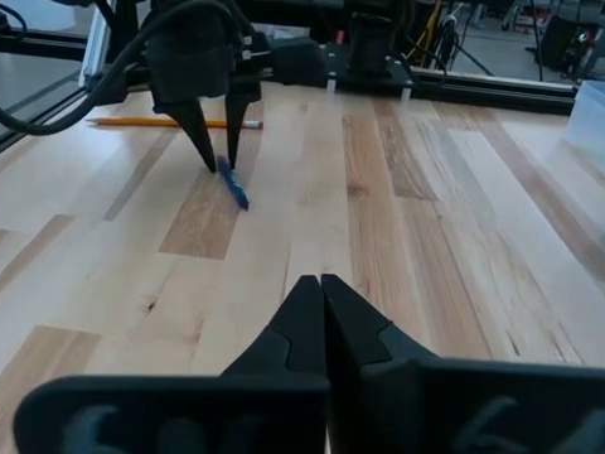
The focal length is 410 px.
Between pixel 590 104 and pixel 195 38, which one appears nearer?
pixel 195 38

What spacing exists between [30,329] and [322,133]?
354 mm

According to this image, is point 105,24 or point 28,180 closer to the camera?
point 28,180

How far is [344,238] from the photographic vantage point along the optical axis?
31.3 cm

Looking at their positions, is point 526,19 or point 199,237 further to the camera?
point 526,19

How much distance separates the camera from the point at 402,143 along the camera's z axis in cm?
47.5

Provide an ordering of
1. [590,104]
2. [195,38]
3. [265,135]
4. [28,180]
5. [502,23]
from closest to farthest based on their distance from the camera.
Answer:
[195,38], [28,180], [265,135], [590,104], [502,23]

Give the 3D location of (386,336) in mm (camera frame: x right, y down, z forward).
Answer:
(14, 19, 71)

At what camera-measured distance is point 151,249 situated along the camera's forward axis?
27.5 cm

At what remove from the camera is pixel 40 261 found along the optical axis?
250 millimetres

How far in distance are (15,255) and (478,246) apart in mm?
332

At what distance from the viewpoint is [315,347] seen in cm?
6.8

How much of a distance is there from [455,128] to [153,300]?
443 mm

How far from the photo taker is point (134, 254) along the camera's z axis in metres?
0.269

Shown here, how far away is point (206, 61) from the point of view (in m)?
0.268

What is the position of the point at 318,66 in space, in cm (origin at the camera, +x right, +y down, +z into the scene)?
(1.2, -12.6, 32.3)

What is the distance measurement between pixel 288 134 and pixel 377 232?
188 mm

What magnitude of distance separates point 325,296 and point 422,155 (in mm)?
393

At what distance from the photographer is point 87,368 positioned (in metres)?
0.196

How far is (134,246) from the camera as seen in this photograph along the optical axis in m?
0.275

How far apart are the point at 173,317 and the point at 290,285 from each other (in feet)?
0.250

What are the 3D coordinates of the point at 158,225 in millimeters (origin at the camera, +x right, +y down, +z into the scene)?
(-108, -1, 298)

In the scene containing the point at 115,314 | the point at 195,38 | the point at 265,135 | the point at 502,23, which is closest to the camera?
the point at 115,314
